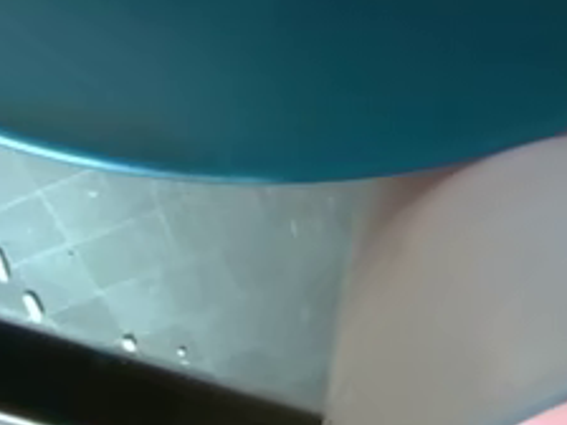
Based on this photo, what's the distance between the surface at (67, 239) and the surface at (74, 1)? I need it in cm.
Just about 5.8 cm.

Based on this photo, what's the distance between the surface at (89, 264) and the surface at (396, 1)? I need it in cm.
Just about 8.1 cm.

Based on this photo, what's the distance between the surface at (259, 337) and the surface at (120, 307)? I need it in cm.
Just about 3.0 cm.

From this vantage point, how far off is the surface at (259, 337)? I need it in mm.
176 mm, roughly.

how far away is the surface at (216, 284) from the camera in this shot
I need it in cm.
That's 17.0 cm.

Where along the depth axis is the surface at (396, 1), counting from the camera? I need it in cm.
Roughly 12.8 cm.

